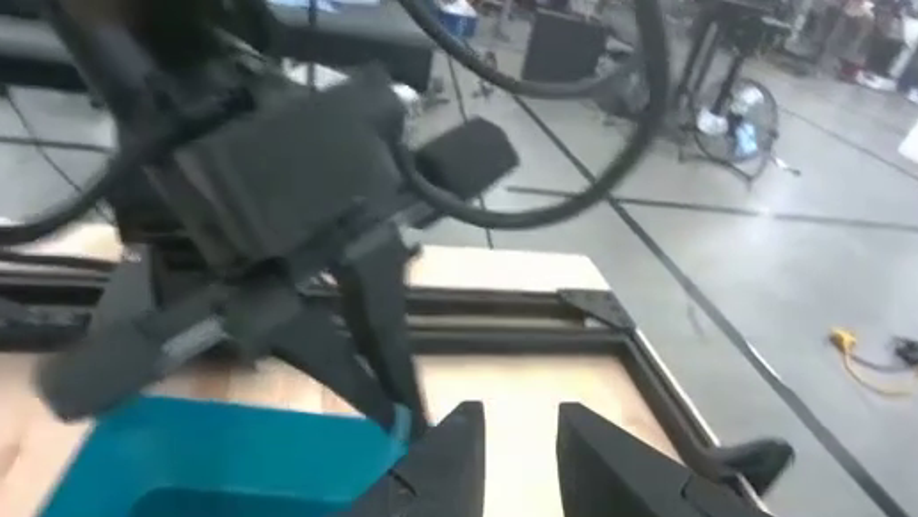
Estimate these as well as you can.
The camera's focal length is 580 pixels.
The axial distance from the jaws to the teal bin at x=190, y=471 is 18.4 centimeters.
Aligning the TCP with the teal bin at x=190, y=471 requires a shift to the left.
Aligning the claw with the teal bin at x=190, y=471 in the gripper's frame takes 17.2 centimeters left and 14.1 centimeters down.
